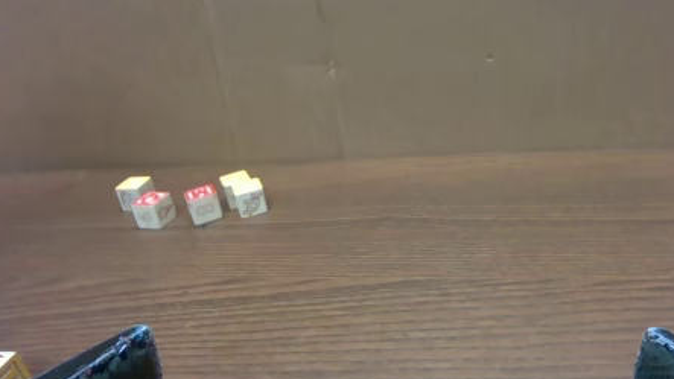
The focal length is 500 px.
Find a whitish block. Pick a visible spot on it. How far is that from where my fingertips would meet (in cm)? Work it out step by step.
Where the fingertips would meet: at (393, 354), depth ≈ 9.5 cm
Whitish block: at (136, 187), depth ≈ 55.6 cm
Ahead = object depth - fingertip depth = 55.6 - 9.5 = 46.1 cm
Right of the fingertips ≈ -29.2 cm
Down from the fingertips ≈ -1.8 cm
Distance = √(ahead² + right² + down²) = √(46.1² + (-29.2)² + (-1.8)²) = 54.6 cm
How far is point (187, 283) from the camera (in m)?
0.436
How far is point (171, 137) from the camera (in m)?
0.680
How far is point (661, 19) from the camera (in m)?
0.523
